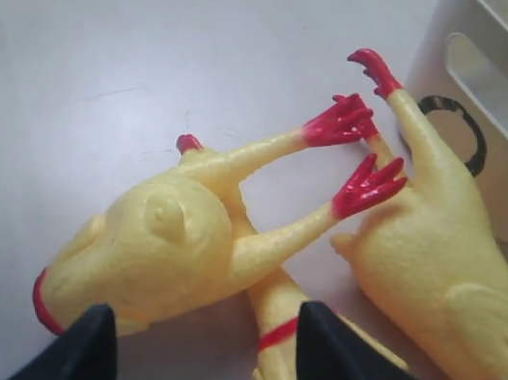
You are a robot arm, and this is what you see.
* **gripper tip distance to the feet-up chicken seen at (277,298):** 0.18 metres.
